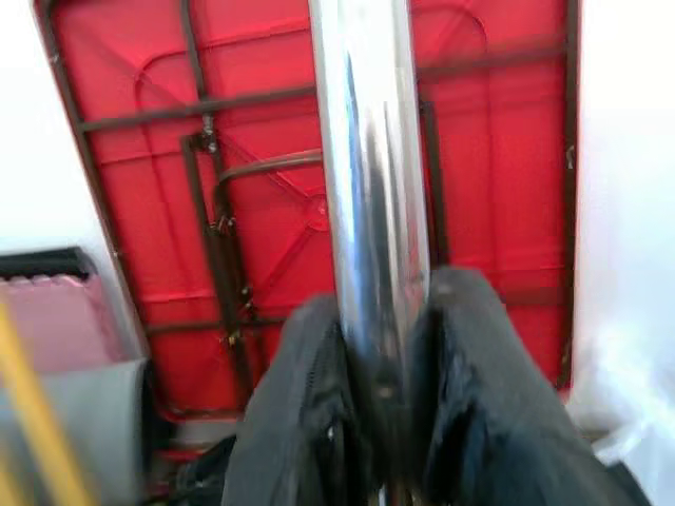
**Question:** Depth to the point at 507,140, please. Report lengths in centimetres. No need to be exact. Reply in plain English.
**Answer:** The depth of the point at 507,140 is 73 centimetres.

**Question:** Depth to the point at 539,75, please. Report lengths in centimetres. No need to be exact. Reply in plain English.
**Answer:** The depth of the point at 539,75 is 70 centimetres.

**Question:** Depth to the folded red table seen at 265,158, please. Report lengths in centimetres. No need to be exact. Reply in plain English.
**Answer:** The depth of the folded red table seen at 265,158 is 78 centimetres.

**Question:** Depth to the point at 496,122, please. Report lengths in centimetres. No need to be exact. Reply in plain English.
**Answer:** The depth of the point at 496,122 is 72 centimetres.

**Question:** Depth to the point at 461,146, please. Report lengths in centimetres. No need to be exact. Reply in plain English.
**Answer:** The depth of the point at 461,146 is 73 centimetres.

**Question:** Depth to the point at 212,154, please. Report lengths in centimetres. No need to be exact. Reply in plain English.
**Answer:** The depth of the point at 212,154 is 78 centimetres.

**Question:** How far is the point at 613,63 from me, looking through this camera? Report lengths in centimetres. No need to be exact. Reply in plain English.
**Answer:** The depth at the point at 613,63 is 74 centimetres.

